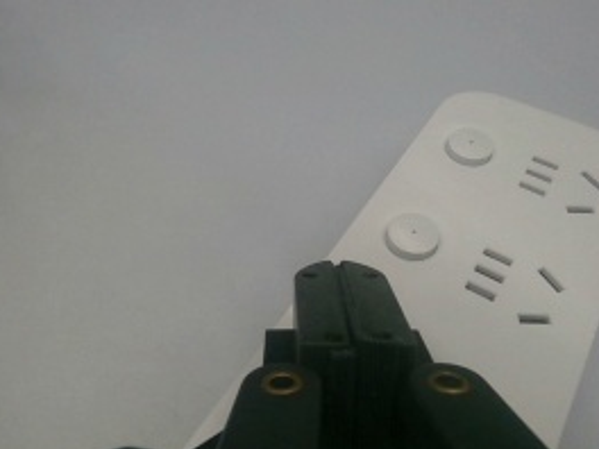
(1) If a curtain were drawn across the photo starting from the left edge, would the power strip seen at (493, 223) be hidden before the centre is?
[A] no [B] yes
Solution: A
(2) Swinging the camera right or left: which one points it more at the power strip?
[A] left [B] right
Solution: B
